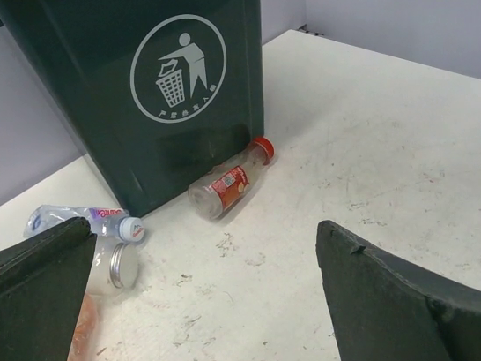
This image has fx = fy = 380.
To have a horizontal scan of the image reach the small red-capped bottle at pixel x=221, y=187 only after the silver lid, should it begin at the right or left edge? Left
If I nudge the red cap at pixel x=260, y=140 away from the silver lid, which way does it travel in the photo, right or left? Right
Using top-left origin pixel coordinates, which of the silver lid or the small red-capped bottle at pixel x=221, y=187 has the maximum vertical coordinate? The silver lid
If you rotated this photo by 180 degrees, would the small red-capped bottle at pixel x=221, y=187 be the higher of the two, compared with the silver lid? No
